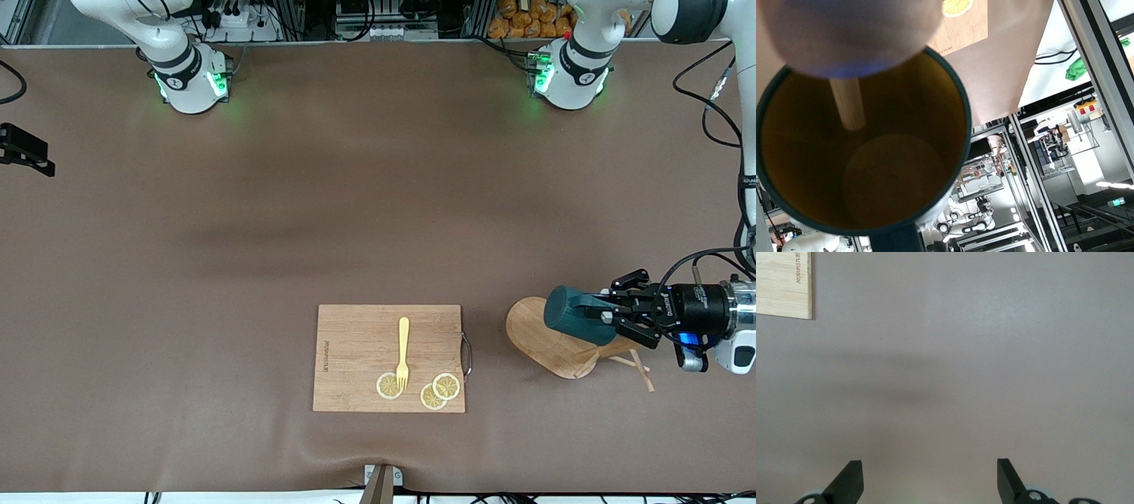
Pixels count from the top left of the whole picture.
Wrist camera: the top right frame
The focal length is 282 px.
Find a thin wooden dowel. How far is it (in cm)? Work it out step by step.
Position in the image: (850, 103)
Edge pixels: (836, 106), (862, 101)
Size in pixels = sqrt((862 - 836)^2 + (106 - 101)^2) = 26 px
Physical size: about 1.3 cm
Depth = focal length * physical size / size in pixels = 282 * 1.3 / 26 = 14.1 cm
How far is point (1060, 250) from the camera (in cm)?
150.0
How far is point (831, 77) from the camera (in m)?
0.094
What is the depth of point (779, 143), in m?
0.117
